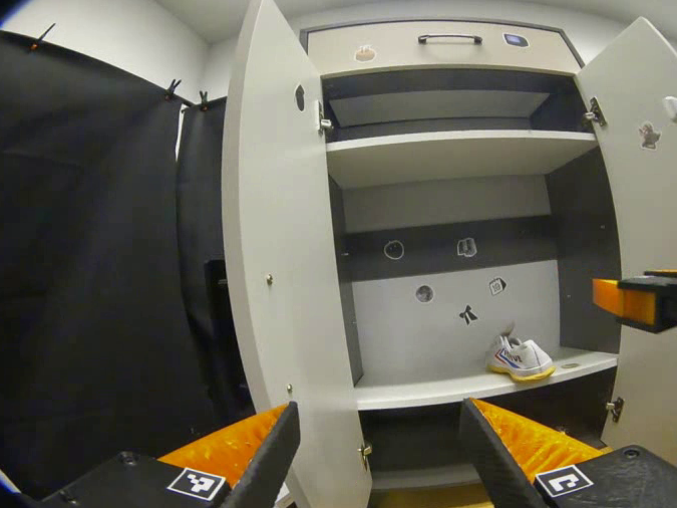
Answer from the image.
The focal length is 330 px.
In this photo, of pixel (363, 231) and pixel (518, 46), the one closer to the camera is pixel (518, 46).
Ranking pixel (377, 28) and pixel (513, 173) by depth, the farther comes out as pixel (513, 173).
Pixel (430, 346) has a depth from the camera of 673 millimeters.
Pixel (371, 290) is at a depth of 698 millimeters.
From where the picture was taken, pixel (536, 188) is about 640 millimeters away.
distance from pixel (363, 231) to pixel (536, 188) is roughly 430 millimeters
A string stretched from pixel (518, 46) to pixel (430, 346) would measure 735 millimeters.
